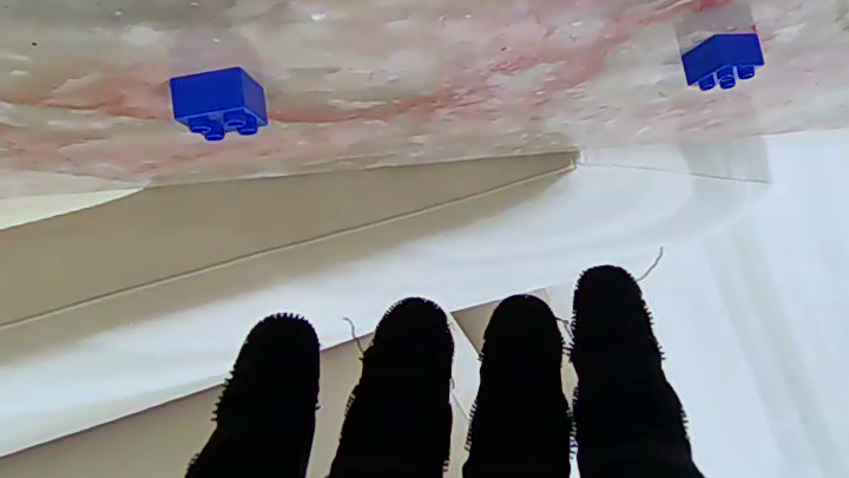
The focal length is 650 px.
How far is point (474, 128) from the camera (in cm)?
45.1
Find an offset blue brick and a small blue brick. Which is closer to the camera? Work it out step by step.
Offset blue brick: at (724, 61), depth ~ 35.9 cm
Small blue brick: at (216, 97), depth ~ 28.4 cm
Comparison: 28.4 < 35.9
Closer to the camera: small blue brick
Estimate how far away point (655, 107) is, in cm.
49.0
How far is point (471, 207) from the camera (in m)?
0.53
